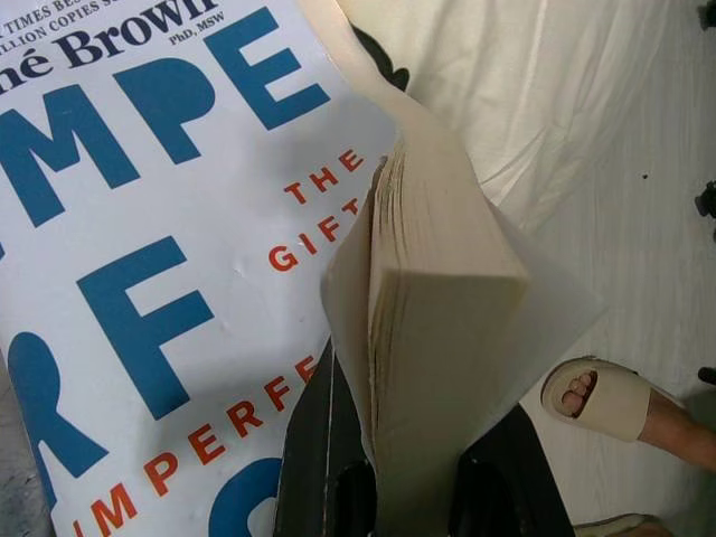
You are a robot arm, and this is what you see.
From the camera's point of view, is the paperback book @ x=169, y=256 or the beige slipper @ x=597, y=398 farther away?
beige slipper

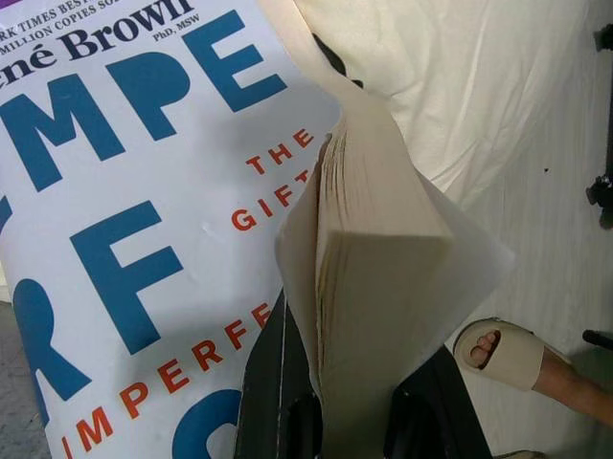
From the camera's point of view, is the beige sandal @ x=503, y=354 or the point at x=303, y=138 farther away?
beige sandal @ x=503, y=354

